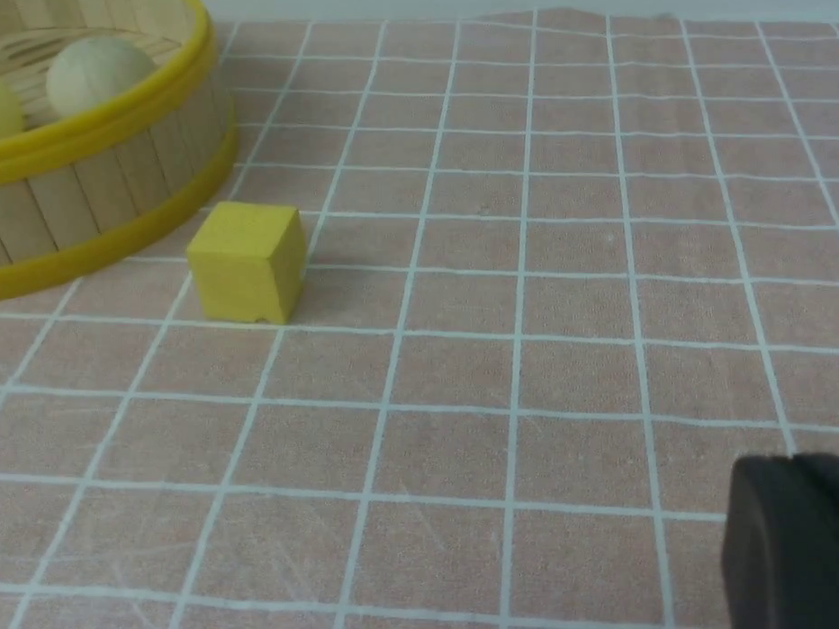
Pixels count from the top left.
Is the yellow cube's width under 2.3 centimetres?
no
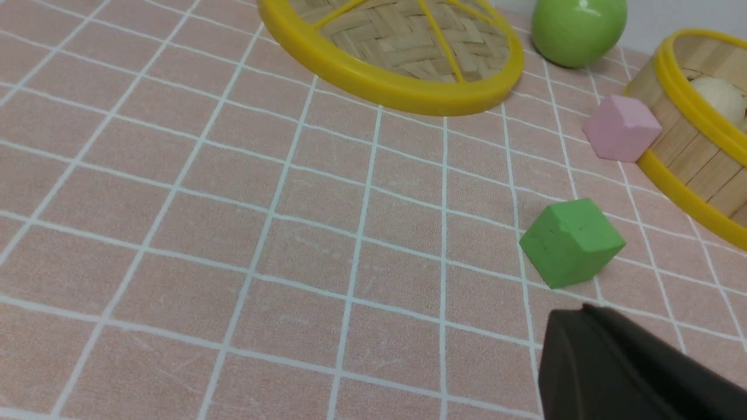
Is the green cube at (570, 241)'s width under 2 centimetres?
no
